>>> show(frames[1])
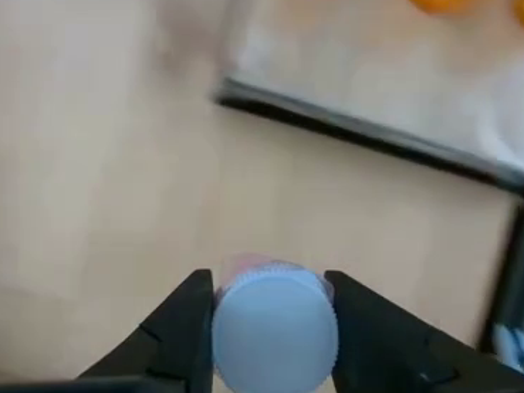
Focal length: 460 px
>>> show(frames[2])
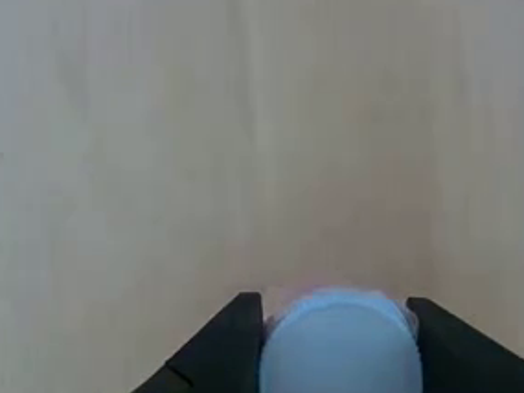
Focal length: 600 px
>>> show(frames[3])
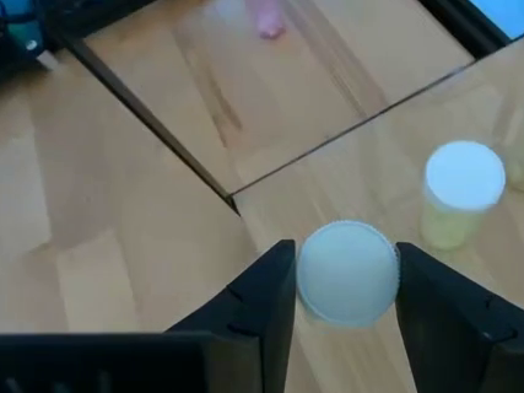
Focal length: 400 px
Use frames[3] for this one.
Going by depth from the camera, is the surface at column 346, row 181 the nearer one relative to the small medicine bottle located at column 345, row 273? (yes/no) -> no
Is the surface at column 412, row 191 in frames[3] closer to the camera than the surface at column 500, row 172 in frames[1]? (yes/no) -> yes
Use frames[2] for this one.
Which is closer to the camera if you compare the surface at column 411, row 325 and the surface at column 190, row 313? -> the surface at column 411, row 325
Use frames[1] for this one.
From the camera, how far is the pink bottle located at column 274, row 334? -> about 0.090 m
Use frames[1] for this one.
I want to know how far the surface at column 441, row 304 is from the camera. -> about 0.279 m
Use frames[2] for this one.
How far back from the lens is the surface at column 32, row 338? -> about 0.165 m
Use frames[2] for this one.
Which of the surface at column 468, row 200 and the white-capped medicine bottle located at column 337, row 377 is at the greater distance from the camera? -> the surface at column 468, row 200
